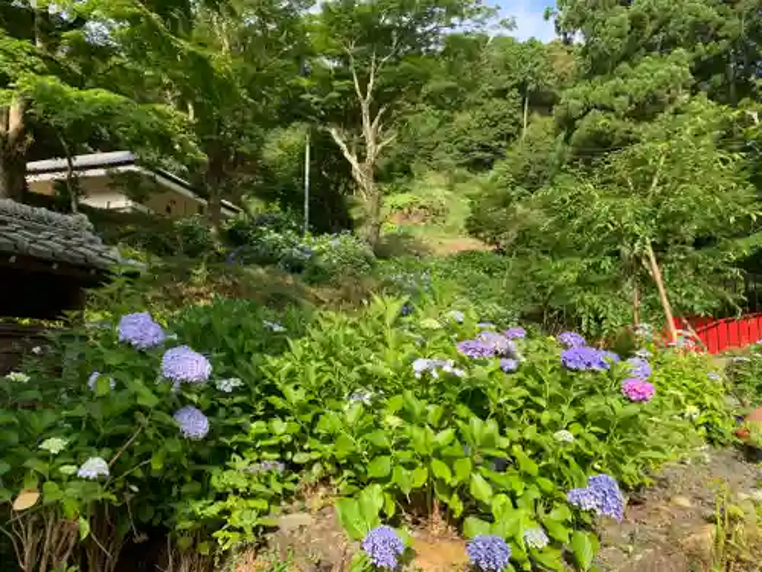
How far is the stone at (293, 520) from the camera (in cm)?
257.4
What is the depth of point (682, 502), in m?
3.227
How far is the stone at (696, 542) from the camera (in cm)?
272.1
